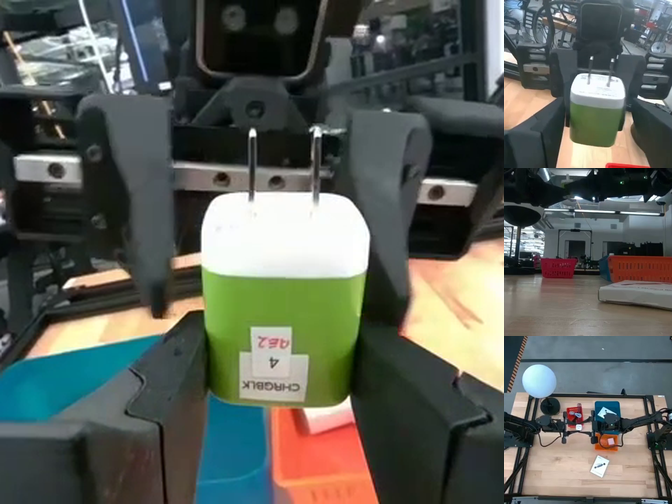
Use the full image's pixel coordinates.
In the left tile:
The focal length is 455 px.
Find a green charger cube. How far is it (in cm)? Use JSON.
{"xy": [281, 315], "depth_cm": 8.8}
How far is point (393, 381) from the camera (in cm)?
7.5
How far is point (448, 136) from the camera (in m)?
0.168
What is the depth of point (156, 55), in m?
0.808
